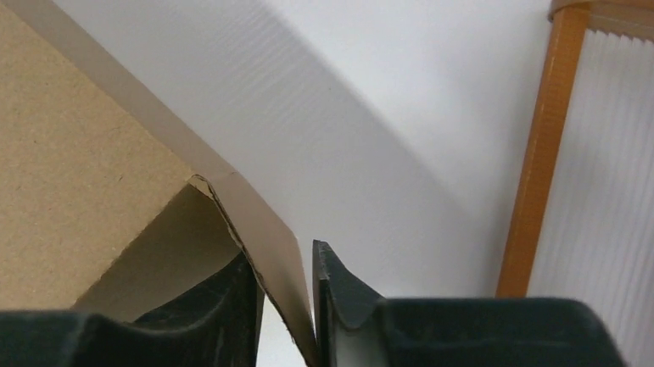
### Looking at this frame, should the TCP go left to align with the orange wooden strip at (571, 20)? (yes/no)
No

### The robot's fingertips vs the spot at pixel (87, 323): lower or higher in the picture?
Higher

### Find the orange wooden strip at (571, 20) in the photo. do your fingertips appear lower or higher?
Lower

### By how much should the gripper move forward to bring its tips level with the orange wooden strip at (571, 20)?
0.180m

